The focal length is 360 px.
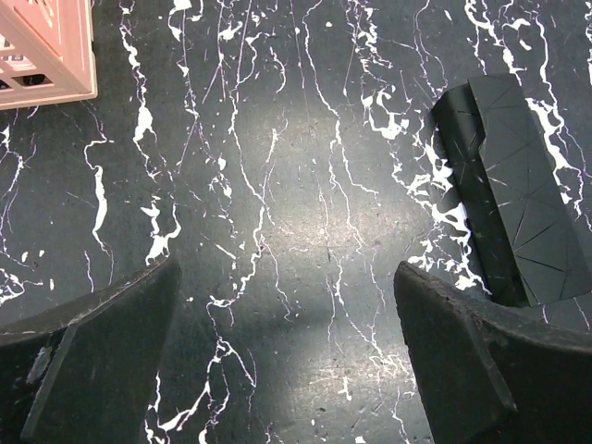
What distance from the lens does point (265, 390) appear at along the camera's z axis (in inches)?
9.76

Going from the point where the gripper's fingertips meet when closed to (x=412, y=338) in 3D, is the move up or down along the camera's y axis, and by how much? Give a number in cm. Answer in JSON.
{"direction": "down", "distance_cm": 2.1}

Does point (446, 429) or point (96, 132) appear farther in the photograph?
point (96, 132)

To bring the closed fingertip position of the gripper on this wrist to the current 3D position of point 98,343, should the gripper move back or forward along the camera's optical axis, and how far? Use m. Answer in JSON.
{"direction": "back", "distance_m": 0.061}

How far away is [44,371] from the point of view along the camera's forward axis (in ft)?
0.226

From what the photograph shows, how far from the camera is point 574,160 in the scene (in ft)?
0.939

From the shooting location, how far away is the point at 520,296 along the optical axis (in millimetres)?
232

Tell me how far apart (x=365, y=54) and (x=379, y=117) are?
56 mm

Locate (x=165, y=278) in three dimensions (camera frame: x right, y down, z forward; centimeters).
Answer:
(-4.6, 2.0, 13.5)

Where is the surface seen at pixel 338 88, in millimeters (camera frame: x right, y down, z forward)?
(39, -108, 287)

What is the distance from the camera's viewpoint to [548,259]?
231 mm

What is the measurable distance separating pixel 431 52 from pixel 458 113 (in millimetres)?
74

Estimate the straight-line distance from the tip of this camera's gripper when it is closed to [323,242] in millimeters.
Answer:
120

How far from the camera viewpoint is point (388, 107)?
0.286m

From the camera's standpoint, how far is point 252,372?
0.819ft

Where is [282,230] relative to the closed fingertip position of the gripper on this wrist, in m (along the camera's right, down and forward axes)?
(-0.003, -0.014, 0.117)

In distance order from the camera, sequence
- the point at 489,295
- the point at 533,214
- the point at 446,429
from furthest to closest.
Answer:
1. the point at 489,295
2. the point at 533,214
3. the point at 446,429

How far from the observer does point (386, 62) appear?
0.293 metres

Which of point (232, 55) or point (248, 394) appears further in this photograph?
point (232, 55)

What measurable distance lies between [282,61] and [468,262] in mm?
212

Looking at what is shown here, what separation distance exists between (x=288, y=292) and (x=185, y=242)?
8.2cm

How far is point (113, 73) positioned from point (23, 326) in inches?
10.06

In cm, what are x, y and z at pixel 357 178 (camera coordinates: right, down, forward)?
(5.2, -3.5, 27.6)

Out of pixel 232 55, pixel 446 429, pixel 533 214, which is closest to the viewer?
pixel 446 429

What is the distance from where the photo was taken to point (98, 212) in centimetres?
26.3

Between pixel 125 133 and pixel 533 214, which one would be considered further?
pixel 125 133
